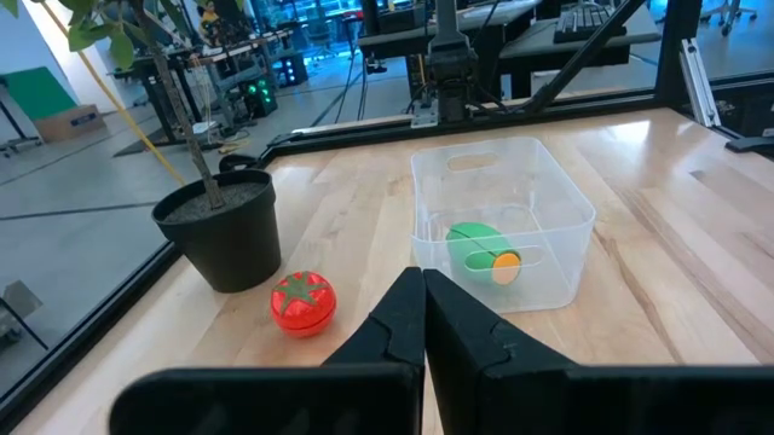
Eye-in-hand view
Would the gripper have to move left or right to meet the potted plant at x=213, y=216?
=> Left.
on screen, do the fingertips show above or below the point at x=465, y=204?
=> Below.
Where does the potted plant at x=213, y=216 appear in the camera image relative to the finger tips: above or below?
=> Above.
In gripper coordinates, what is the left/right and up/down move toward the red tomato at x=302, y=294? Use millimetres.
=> Left by 83 millimetres, down by 111 millimetres.
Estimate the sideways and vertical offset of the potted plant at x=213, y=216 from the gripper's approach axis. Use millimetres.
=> Left by 170 millimetres, down by 60 millimetres.
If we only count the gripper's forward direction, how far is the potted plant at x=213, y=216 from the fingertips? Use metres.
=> Around 0.233 metres.
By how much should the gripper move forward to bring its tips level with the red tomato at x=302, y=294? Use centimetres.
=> Around 18.6 centimetres.
